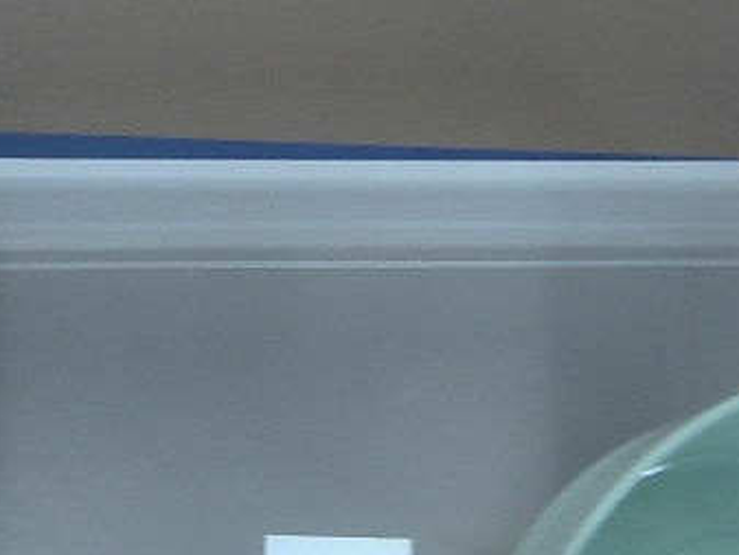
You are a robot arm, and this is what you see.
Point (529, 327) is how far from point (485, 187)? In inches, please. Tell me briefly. It's about 3.9 in.
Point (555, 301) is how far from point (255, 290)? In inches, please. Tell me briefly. It's about 3.9 in.
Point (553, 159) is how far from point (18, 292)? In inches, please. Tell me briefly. It's about 7.1 in.
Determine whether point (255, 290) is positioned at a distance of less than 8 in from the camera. no
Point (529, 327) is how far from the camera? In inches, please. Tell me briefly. Approximately 13.2 in.
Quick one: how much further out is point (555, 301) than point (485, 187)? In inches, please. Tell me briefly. 3.6 in behind.
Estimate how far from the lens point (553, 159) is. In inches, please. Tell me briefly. About 13.4 in from the camera.
